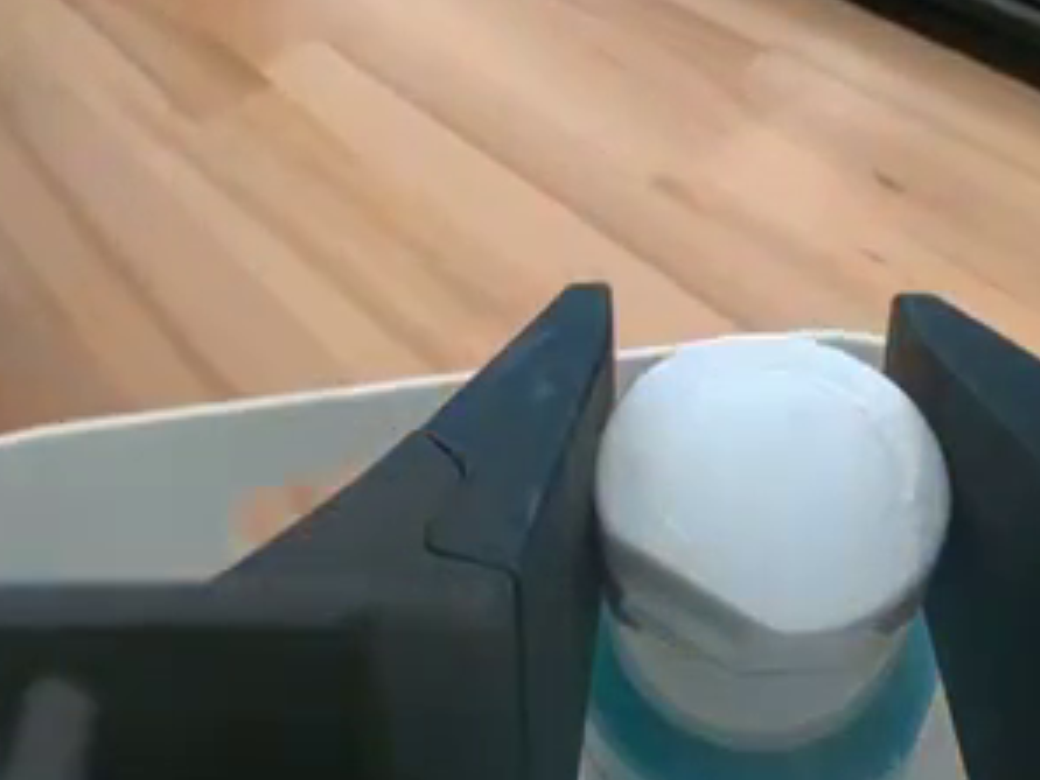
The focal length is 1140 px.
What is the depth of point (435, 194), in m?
0.29
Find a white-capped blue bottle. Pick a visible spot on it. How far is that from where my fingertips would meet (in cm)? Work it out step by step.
Where the fingertips would meet: pixel (777, 418), depth ~ 10.9 cm
White-capped blue bottle: pixel (772, 477), depth ~ 8.6 cm
Ahead = object depth - fingertip depth = 8.6 - 10.9 = -2.3 cm
Right of the fingertips ~ -0.3 cm
Down from the fingertips ~ 0.1 cm
Straight-line distance = sqrt(ahead**2 + right**2 + down**2) = sqrt((-2.3)**2 + (-0.3)**2 + 0.1**2) = 2.3 cm
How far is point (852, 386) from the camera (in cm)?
9.2
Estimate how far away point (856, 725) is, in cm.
9.4
